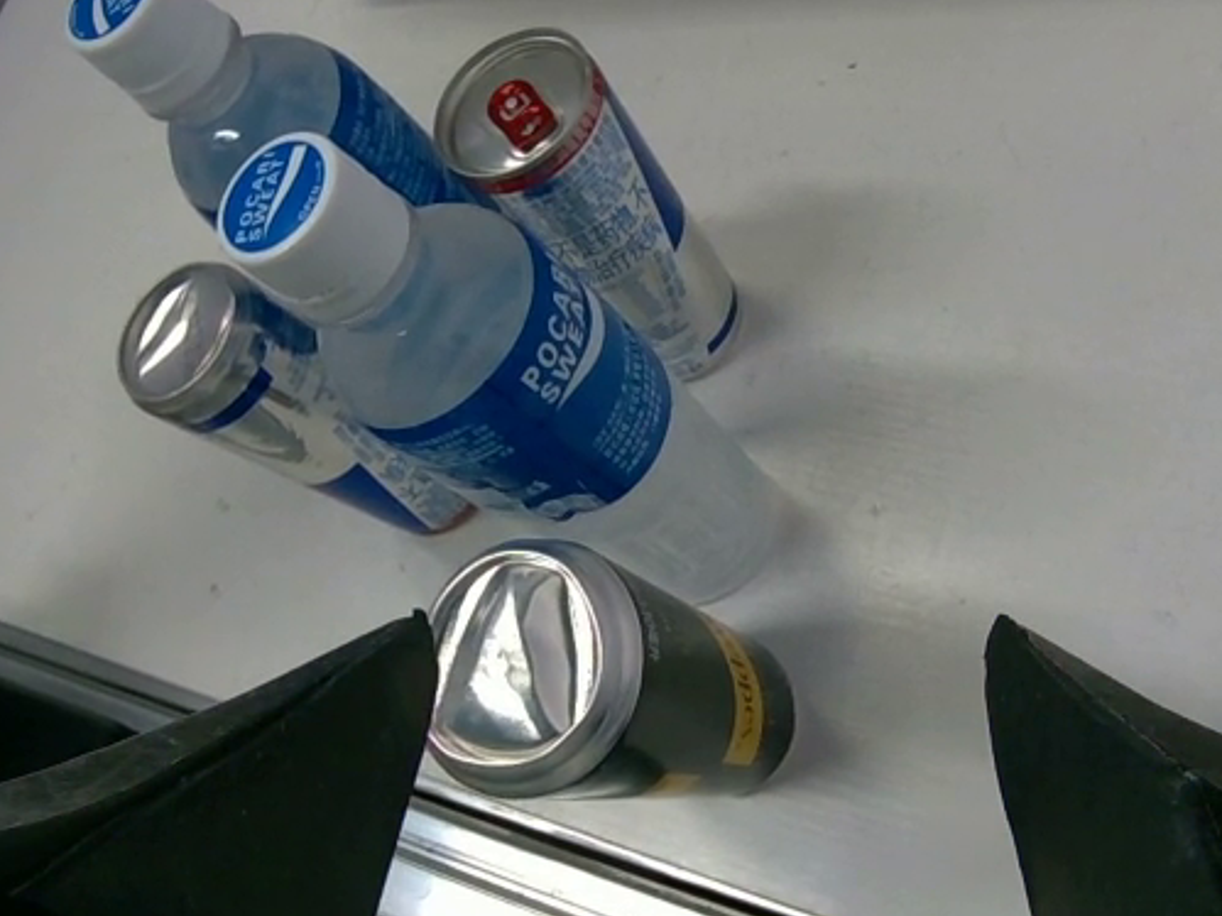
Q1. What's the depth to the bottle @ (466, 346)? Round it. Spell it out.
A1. Twenty-one centimetres.

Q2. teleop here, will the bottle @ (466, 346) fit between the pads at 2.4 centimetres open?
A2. No.

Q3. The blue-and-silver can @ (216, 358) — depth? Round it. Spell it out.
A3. Twenty-eight centimetres.

